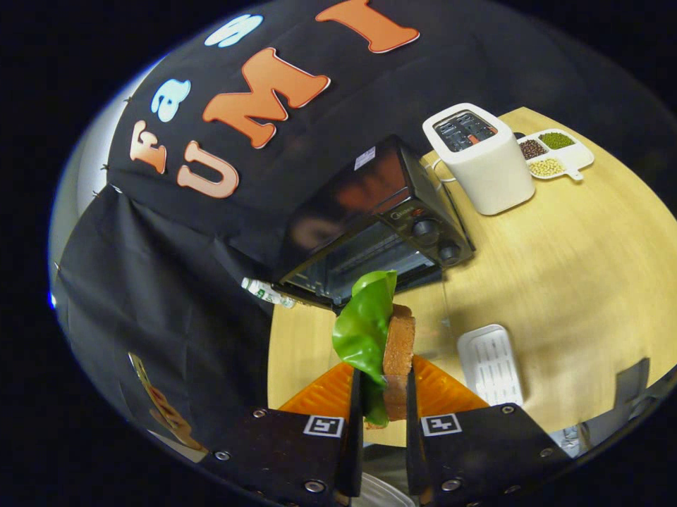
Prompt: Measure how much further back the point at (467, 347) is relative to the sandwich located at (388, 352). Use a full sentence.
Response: The camera's distance to the point at (467, 347) is greater than its distance to the sandwich located at (388, 352) by 171 millimeters.

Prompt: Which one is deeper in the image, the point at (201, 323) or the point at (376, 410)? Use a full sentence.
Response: Out of the point at (376, 410) and the point at (201, 323), the one further from the camera is the point at (201, 323).

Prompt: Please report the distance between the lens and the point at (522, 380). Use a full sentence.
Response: Along the camera's viewing axis, the point at (522, 380) is 190 millimeters out.

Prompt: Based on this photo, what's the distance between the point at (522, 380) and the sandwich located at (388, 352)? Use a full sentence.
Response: The actual distance between the point at (522, 380) and the sandwich located at (388, 352) is close to 271 millimeters.

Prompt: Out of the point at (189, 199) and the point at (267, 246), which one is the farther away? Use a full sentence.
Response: Comparing how far the point at (189, 199) and the point at (267, 246) are from the camera, the farther is the point at (267, 246).

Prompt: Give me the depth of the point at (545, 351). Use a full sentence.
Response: From the lens, the point at (545, 351) is about 185 millimeters away.

